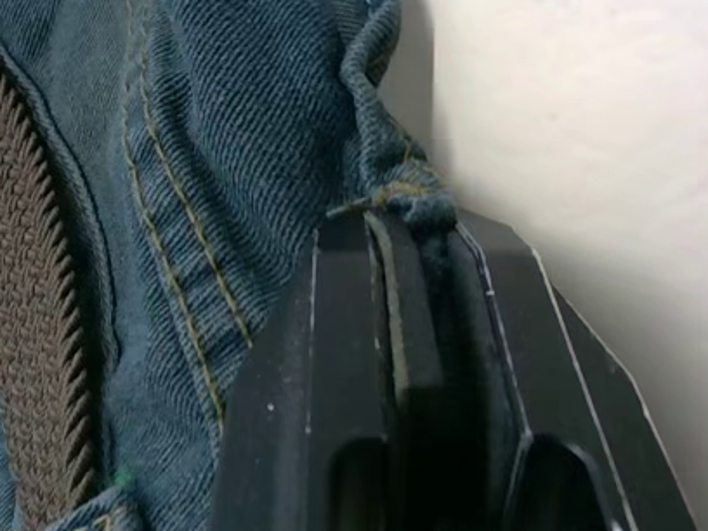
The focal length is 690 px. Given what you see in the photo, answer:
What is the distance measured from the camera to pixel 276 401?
6.1 cm

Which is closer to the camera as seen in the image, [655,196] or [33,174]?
[655,196]

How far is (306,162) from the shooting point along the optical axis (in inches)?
3.71

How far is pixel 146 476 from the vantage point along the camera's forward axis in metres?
0.095

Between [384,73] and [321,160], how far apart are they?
0.025 m

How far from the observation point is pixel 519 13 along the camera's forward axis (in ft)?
0.309

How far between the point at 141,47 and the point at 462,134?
0.184 ft

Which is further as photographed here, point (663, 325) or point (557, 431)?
point (663, 325)

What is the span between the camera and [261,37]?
0.319 feet

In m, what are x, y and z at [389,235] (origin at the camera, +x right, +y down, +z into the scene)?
(0.004, -0.004, 0.079)

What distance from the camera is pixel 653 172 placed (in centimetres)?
8.4

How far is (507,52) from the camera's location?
0.096 meters

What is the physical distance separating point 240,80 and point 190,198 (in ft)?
0.060

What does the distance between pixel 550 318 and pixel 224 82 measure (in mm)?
57

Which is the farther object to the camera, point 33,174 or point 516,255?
point 33,174

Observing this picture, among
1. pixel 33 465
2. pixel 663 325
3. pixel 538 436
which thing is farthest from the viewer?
pixel 33 465

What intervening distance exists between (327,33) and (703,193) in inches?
2.17

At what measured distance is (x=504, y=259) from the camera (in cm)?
7.2

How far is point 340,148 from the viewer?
0.095m

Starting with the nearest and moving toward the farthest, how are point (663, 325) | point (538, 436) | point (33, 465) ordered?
point (538, 436)
point (663, 325)
point (33, 465)

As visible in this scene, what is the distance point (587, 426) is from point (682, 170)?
39 mm

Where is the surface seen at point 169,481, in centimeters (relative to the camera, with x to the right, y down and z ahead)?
(-2.5, 2.9, 9.3)

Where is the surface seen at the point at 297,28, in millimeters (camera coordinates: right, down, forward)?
(-8, -35, 98)
